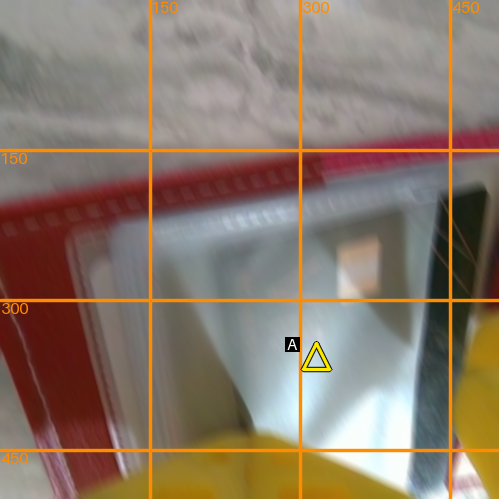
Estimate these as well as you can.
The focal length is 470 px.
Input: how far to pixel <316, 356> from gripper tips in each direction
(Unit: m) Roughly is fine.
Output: 0.01 metres to the right; 0.02 metres up; 0.00 metres forward.
